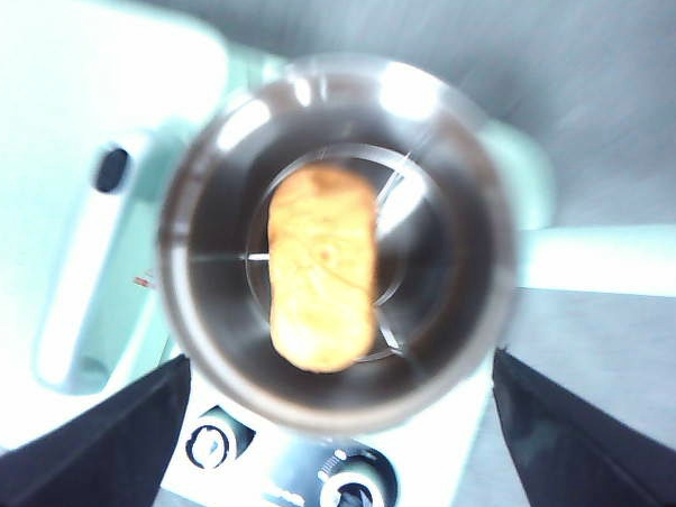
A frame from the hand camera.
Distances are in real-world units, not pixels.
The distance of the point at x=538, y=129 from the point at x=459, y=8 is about 3.8 inches.
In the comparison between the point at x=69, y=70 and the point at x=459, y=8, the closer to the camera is the point at x=69, y=70.
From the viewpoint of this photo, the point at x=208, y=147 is 8.0 inches away.
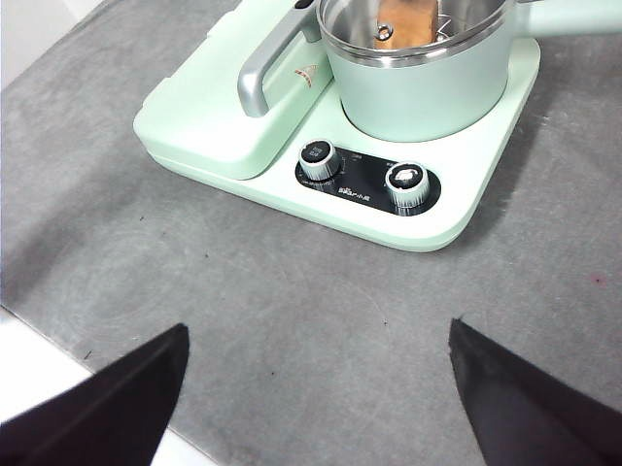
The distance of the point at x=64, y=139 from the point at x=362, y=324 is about 20.6 inches.
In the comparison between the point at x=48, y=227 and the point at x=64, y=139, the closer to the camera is the point at x=48, y=227.
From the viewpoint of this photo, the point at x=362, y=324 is 14.3 inches away.
